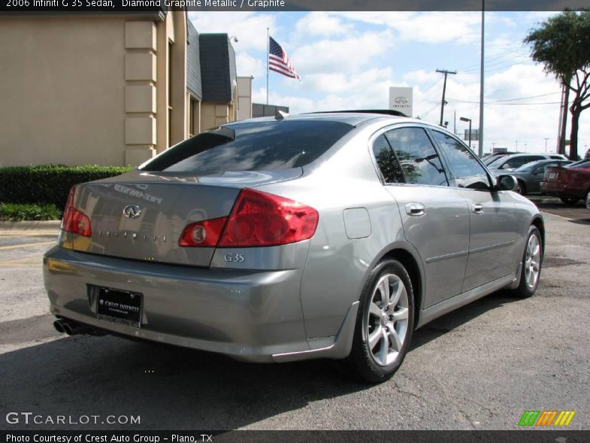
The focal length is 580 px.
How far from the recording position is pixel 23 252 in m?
8.30

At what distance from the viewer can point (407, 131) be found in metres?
4.22

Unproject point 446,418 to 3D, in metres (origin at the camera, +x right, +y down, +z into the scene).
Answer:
(0.79, 1.03, 3.06)

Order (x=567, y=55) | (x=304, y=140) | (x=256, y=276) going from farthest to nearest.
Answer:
(x=567, y=55) > (x=304, y=140) > (x=256, y=276)

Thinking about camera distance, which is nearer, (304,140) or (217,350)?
(217,350)

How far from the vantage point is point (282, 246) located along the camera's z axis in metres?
2.85

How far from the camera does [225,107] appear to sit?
23.1 metres

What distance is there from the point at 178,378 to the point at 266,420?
31.9 inches

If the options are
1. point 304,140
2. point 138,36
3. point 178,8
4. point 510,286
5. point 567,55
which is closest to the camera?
point 304,140

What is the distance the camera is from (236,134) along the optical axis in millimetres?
4034

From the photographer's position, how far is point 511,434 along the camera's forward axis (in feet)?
9.54

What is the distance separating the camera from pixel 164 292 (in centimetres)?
291

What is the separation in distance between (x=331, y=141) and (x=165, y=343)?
156 centimetres

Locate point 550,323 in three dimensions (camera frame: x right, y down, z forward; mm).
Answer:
(2141, 850, 4899)

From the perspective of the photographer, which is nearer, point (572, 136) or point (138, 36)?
point (138, 36)

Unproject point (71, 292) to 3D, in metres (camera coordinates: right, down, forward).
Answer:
(-1.26, 0.40, 3.30)

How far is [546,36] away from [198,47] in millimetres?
21155

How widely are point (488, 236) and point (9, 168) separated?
1062 cm

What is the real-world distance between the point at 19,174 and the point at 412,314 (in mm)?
10511

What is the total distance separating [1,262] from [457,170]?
582 cm

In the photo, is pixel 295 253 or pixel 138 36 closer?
pixel 295 253

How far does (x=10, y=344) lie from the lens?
4202 mm

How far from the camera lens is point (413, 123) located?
4.33 meters
